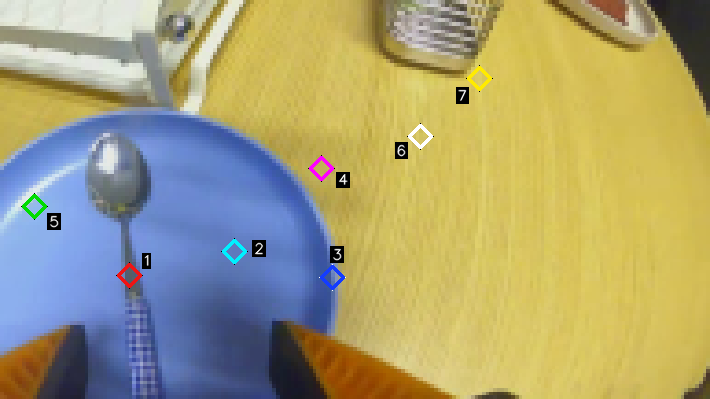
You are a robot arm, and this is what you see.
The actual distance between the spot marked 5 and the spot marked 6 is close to 23 cm.
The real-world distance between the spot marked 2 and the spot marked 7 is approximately 22 cm.
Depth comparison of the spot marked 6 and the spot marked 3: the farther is the spot marked 6.
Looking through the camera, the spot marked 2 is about 20 cm away.
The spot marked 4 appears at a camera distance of 23 cm.
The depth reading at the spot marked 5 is 18 cm.
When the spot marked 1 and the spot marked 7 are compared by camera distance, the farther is the spot marked 7.
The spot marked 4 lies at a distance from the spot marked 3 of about 8 cm.
